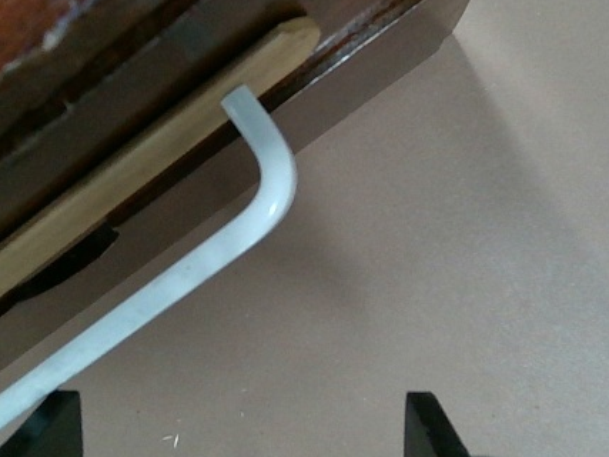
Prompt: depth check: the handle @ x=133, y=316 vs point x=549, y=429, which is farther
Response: point x=549, y=429

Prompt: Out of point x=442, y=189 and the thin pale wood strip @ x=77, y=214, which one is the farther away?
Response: point x=442, y=189

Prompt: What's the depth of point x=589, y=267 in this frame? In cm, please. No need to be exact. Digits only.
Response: 27

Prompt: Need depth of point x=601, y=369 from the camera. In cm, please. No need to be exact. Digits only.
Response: 27

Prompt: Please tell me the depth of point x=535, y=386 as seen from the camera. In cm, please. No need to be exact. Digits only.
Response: 27

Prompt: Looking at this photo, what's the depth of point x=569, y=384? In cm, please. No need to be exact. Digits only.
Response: 27

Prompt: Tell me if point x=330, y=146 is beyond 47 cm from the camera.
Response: no

